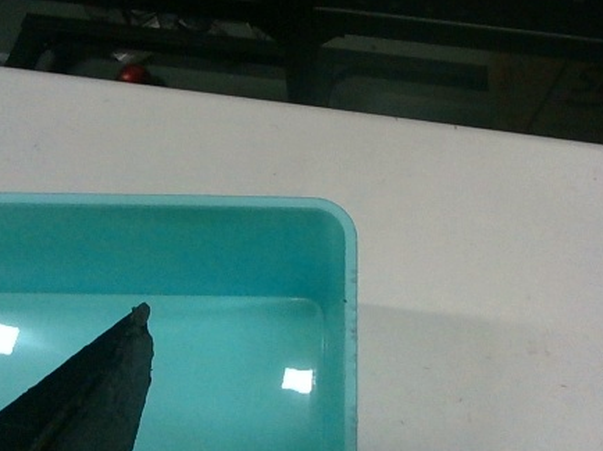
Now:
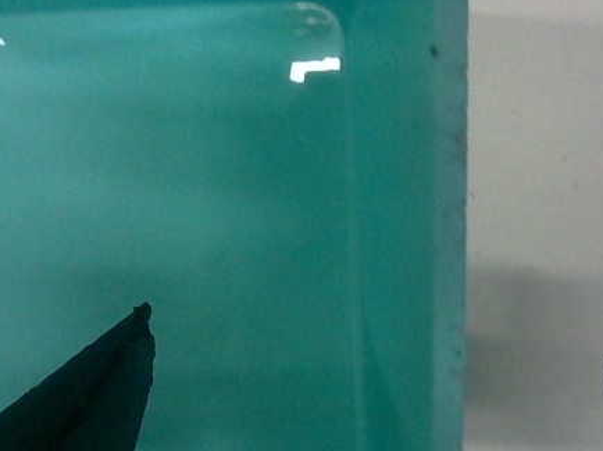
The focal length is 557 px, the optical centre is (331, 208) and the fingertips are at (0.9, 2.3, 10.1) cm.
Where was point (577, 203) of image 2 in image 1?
[471, 430]
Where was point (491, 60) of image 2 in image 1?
[411, 336]
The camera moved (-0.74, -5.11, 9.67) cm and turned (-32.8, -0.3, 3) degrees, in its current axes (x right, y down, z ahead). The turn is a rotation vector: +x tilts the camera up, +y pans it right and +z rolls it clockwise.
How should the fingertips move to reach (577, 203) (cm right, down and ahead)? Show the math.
Same point in image 1: (471, 430)
Lens distortion: small
Corrected for the turn = (471, 430) rotated by (32.8, 0.3, -3) degrees = (470, 92)
Disparity in y = 92 - 203 = -111 px
Pixels from centre = 92 - 208 = -116 px
Depth = (focal length * move down - pixels from centre * move ahead) / disparity = (557 * (-5.11) - (-116) * 9.67) / (-111) = (-2846.27 - (-1121.72)) / (-111) = -1724.55 / (-111) = 15.5 cm
Right of the camera = (x - centre x) * depth / focal length = (577 - 331) * 15.5 / 557 = 6.8 cm
Down from the camera = (y - centre y) * depth / focal length = (203 - 208) * 15.5 / 557 = -0.1 cm
From the fingertips = (right, down, depth) - fingertips = (6.8, -0.1, 15.5) - (0.9, 2.3, 10.1) = (5.9, -2.4, 5.4) cm
Between the fingers? no
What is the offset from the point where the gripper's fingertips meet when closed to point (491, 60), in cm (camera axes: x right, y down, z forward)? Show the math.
Same point in image 1: (411, 336)
Lens distortion: small
Corrected for the turn = (411, 336) rotated by (32.8, 0.3, -3) degrees = (415, 2)
Disparity in x = 415 - 491 = -76 px
Pixels from centre = 415 - 331 = 84 px
Depth = (focal length * move right - pixels from centre * move ahead) / disparity = (557 * (-0.74) - 84 * 9.67) / (-76) = (-412.18 - 812.28) / (-76) = -1224.46 / (-76) = 16.1 cm
Right of the camera = (x - centre x) * depth / focal length = (491 - 331) * 16.1 / 557 = 4.6 cm
Down from the camera = (y - centre y) * depth / focal length = (60 - 208) * 16.1 / 557 = -4.3 cm
From the fingertips = (right, down, depth) - fingertips = (4.6, -4.3, 16.1) - (0.9, 2.3, 10.1) = (3.7, -6.6, 6.0) cm
Between the fingers? no
